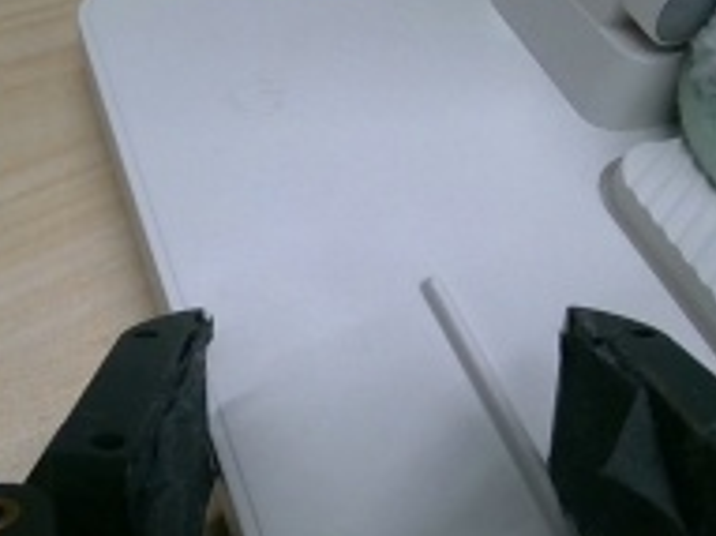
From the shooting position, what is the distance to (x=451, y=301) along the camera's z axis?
4.33 inches

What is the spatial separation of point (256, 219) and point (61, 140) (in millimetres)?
57

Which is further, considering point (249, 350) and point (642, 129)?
point (642, 129)

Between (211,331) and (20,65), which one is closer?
(211,331)

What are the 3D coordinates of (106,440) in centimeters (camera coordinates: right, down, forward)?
(-2.1, 1.5, 6.7)

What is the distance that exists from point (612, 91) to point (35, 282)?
106 mm

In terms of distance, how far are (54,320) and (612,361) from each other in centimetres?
8.5

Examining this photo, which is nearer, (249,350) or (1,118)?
(249,350)

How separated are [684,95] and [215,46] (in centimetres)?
8.4

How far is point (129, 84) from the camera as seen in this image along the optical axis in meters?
0.138

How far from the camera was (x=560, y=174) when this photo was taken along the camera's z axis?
14.1 cm

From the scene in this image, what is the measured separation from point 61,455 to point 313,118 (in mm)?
86

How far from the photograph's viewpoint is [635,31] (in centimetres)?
15.8

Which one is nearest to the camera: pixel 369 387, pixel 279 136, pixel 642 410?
pixel 642 410

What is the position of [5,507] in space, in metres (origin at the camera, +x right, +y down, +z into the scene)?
(-0.028, 0.019, 0.062)

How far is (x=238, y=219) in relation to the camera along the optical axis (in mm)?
116

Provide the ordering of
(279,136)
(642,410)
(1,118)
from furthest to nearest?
1. (1,118)
2. (279,136)
3. (642,410)

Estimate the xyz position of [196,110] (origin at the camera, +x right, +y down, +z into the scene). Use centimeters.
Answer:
(-2.7, -2.6, 13.8)

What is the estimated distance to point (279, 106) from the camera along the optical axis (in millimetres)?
138

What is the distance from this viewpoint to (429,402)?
99 millimetres

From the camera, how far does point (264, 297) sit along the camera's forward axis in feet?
0.346

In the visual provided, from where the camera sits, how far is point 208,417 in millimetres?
91

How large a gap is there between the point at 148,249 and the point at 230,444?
32 millimetres
